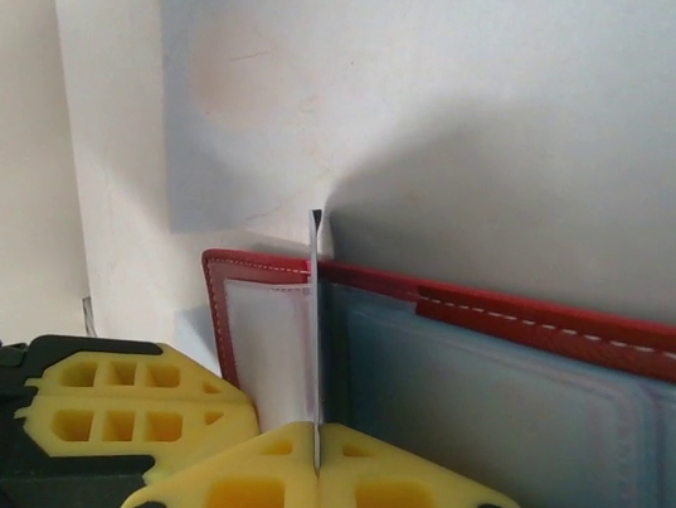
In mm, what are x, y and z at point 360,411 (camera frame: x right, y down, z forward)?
(5, 36, 111)

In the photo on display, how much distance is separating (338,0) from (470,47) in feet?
0.128

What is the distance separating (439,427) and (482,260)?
0.033m

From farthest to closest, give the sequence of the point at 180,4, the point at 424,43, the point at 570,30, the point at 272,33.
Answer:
the point at 180,4 → the point at 272,33 → the point at 424,43 → the point at 570,30

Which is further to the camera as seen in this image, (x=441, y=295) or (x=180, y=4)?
(x=180, y=4)

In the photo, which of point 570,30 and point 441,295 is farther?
point 441,295

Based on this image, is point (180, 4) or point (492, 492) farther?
point (180, 4)

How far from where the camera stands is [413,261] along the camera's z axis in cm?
9.5

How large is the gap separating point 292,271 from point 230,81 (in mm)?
68

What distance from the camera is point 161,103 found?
221mm

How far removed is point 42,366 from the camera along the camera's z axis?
5.53 inches

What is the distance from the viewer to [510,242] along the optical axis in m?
0.076

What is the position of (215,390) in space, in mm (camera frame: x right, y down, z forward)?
(-39, 43, 154)

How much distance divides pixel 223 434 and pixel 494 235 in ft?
0.329

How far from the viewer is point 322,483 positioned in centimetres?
6.7

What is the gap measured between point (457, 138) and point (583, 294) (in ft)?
0.103

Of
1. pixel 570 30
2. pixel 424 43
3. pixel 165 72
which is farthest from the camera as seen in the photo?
pixel 165 72

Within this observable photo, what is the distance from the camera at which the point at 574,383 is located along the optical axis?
68 millimetres

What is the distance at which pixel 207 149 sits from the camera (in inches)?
7.08

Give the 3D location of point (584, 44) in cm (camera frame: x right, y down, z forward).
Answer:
(3.1, -2.6, 6.3)

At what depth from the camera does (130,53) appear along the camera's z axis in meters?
0.257

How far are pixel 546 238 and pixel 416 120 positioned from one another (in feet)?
0.106

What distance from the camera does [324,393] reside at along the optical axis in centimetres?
12.1
